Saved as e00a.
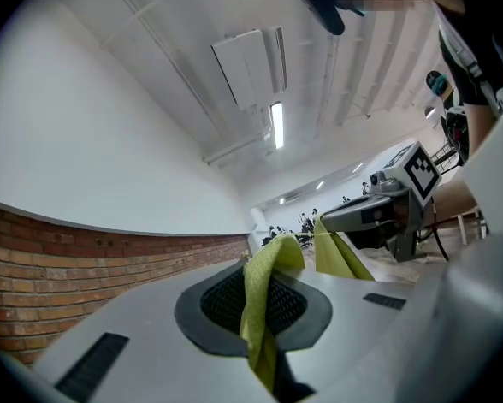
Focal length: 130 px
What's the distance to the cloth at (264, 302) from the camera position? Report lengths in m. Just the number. 0.08
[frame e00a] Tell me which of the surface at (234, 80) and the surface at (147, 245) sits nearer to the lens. surface at (147, 245)
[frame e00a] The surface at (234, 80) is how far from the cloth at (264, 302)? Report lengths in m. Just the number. 1.71
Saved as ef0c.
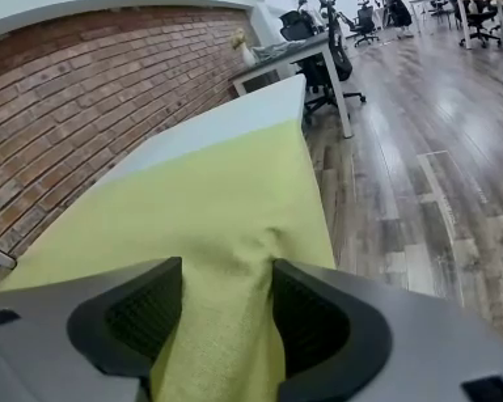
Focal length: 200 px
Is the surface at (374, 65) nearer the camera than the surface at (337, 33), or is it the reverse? surface at (337, 33)
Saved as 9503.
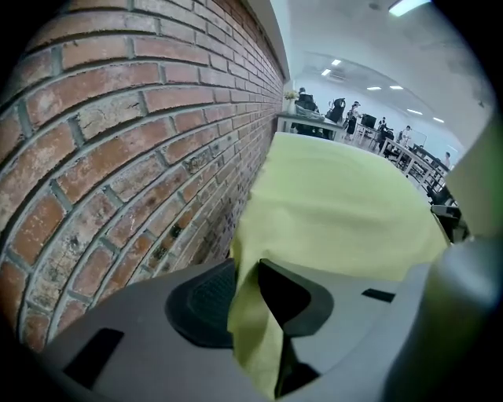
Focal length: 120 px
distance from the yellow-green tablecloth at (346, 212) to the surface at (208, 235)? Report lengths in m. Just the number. 0.48
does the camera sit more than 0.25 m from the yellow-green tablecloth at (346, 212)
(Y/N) N.
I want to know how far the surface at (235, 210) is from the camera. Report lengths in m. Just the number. 0.75
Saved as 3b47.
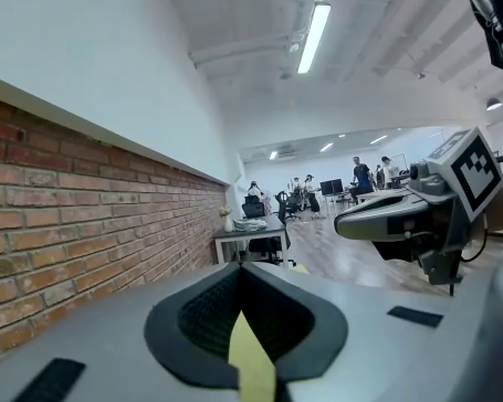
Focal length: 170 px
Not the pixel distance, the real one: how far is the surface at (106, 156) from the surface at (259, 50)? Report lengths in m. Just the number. 1.95
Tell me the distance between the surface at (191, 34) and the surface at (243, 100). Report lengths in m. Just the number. 1.95
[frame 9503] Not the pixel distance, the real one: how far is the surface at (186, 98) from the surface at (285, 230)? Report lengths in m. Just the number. 0.36
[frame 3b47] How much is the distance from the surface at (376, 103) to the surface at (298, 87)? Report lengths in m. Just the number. 1.94
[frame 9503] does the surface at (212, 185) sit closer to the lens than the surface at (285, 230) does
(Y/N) N.
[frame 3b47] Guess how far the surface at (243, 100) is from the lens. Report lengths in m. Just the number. 3.19
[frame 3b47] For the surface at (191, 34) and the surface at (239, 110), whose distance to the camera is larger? surface at (239, 110)
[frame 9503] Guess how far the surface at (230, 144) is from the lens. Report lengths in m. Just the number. 0.48
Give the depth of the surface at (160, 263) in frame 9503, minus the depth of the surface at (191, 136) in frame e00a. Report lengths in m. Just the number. -1.71
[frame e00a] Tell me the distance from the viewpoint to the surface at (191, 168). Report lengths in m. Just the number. 1.67
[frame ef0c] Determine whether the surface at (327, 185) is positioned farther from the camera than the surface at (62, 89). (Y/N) Y.
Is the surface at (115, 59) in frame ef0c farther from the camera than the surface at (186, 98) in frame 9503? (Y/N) Y.
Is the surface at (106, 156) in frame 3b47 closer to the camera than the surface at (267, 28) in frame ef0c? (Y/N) Y.
